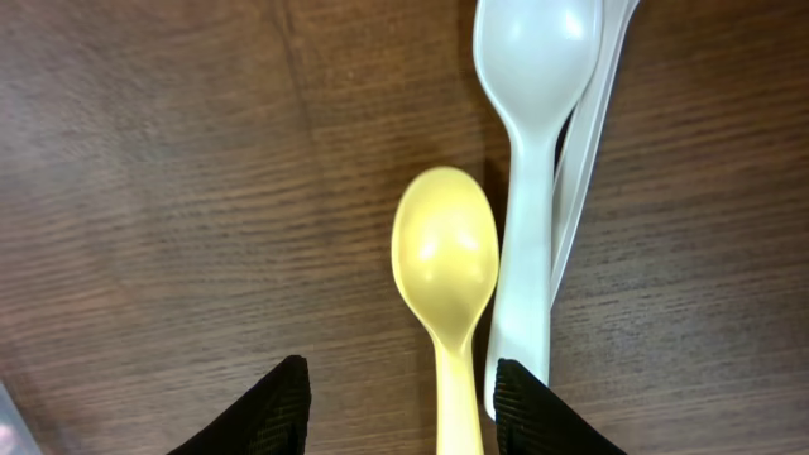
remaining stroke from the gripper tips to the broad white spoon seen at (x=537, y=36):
1.8 in
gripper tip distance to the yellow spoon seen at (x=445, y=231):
1.6 in
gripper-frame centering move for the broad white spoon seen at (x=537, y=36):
1.4 in to the right; 2.8 in up
